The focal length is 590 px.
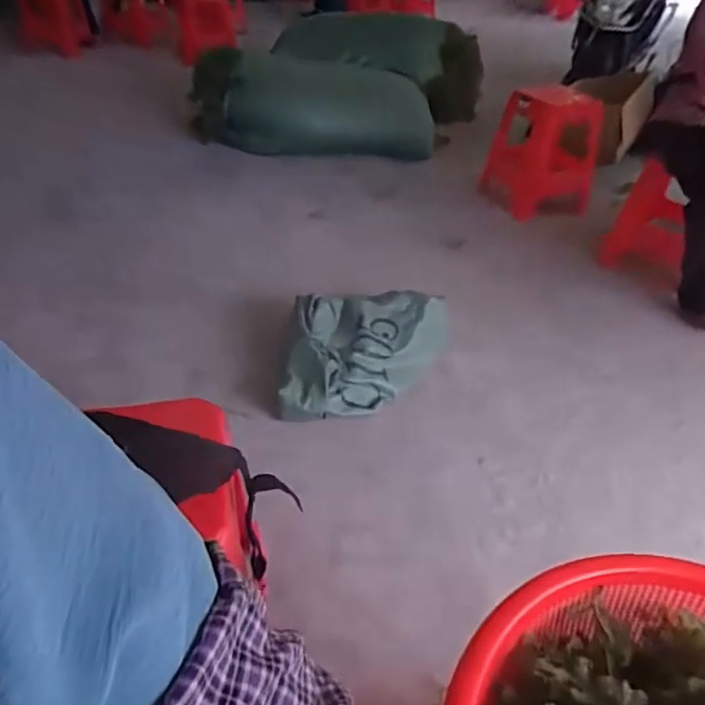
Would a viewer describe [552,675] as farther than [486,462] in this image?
No

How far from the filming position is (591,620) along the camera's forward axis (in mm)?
563

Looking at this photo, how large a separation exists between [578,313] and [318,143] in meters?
1.526

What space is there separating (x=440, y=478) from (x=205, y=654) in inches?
47.44

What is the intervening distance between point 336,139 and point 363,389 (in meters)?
1.676

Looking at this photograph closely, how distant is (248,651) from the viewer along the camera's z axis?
244 mm

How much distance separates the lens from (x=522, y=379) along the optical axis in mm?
1674

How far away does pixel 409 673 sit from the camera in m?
1.033

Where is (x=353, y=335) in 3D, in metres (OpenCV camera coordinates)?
(0.004, -0.047, 1.622)

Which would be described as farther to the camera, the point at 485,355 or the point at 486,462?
the point at 485,355

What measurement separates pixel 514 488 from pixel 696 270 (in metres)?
1.054

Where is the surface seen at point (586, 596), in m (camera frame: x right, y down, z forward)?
(0.222, 0.232, 0.564)

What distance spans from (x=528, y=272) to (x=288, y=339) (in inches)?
36.71

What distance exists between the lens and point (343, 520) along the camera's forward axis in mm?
1267

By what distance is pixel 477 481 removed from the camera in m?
1.385

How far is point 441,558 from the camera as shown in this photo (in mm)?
1219

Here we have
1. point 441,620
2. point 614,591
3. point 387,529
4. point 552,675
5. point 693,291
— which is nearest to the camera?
point 552,675

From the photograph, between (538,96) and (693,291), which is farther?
(538,96)

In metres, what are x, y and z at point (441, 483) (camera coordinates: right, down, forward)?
(0.205, 0.302, 1.370)

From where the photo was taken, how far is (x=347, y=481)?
1.346 m

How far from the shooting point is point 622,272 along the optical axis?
2020mm

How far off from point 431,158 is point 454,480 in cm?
181.4

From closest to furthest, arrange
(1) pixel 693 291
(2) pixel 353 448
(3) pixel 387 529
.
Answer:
(3) pixel 387 529 → (2) pixel 353 448 → (1) pixel 693 291
